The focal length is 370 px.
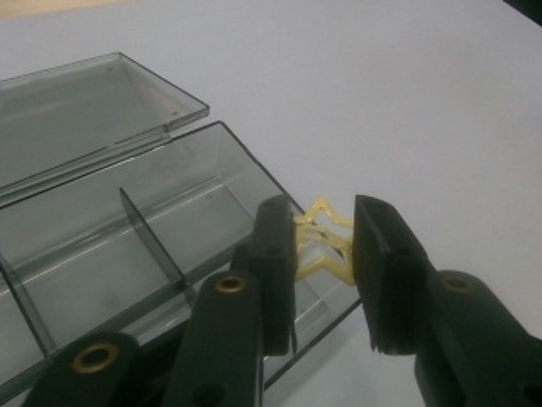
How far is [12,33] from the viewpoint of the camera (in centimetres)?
27.2

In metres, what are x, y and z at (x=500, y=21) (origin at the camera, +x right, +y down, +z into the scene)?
(0.306, -0.243, 0.473)

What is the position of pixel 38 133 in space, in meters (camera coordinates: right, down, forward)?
(-0.140, -0.042, 0.227)

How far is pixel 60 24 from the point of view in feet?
0.944

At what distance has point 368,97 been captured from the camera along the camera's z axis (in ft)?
1.049

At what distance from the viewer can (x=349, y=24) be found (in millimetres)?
381

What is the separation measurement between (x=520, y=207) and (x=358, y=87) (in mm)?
167

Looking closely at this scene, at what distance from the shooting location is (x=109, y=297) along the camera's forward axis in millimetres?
183

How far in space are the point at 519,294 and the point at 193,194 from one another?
223 mm

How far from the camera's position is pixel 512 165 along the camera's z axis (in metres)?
0.311

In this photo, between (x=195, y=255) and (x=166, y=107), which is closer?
(x=195, y=255)

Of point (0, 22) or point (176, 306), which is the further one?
point (0, 22)

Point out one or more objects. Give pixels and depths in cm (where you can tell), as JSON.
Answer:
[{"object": "clear plastic box", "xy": [99, 246]}, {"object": "dividers", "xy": [151, 236], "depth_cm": 18.7}]

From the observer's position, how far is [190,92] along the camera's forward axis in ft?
0.910

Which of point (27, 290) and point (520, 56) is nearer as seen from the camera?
point (27, 290)

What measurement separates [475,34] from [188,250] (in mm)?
440

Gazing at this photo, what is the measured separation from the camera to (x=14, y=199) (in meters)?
0.157

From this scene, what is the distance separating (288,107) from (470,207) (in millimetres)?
159
